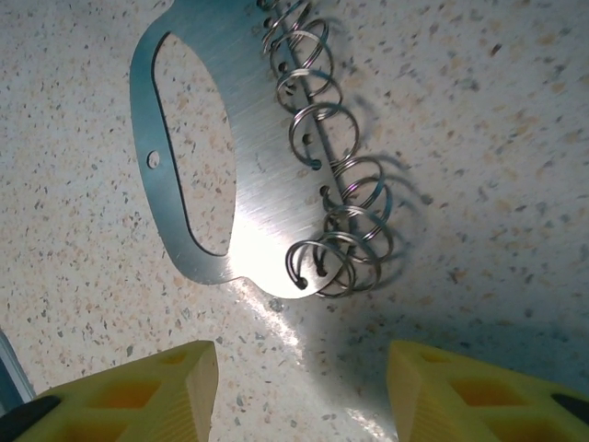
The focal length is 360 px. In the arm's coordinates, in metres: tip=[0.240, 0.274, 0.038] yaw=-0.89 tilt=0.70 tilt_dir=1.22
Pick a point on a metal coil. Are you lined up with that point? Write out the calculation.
Metal coil: at (342, 239)
Spot straight below the gripper: (334, 338)
Offset right in the picture ≈ 0.004 m
Offset up in the picture ≈ 0.032 m
Picture right, in the arm's axes = (cos(yaw), sin(yaw)) = (cos(-0.89), sin(-0.89)) = (0.629, -0.777)
Picture up, in the arm's axes = (-sin(yaw), cos(yaw)) = (0.777, 0.629)
Move = offset right × picture right + offset up × picture up = 0.004 × (0.629, -0.777) + 0.032 × (0.777, 0.629) = (0.027, 0.017) m
Target = tip + move = (0.240, 0.274) + (0.027, 0.017) = (0.267, 0.291) m
Length of the move = √(0.027² + 0.017²) = 0.032 m
Lined up (within 0.02 m)? 0.032 ≥ 0.02, so no
